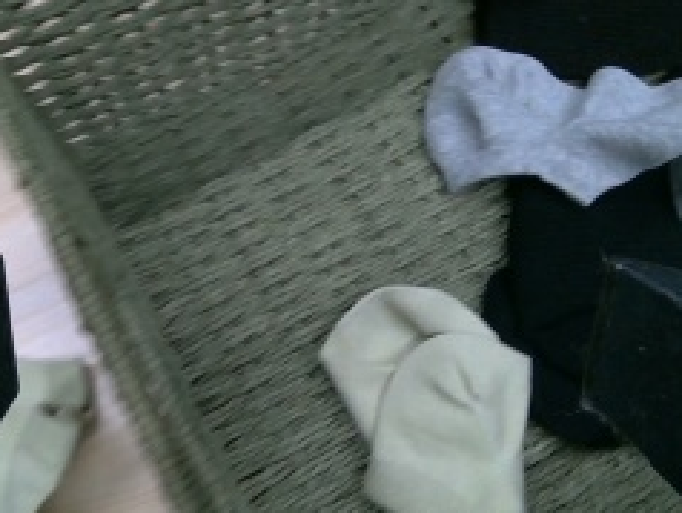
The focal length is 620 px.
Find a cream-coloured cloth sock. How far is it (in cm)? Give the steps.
Location: (431, 379)
Endpoints: (368, 475), (526, 422)
Span in the image = sqrt((526 - 368)^2 + (475 - 422)^2) = 167 px
Actual span: about 6.2 cm
Depth = focal length * actual span / span in the image = 620 * 6.2 / 167 = 23.0 cm
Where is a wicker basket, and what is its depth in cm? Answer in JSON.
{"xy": [199, 70], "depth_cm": 27.0}
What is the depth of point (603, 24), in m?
0.282
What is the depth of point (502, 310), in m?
0.251
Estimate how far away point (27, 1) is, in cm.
19.6
